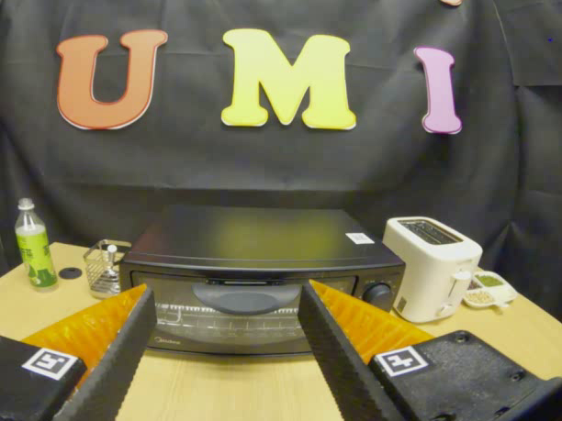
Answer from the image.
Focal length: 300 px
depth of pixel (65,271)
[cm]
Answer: 50.8 cm
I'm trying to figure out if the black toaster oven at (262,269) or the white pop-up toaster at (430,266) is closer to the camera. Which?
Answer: the black toaster oven
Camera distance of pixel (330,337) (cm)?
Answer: 10.8 cm
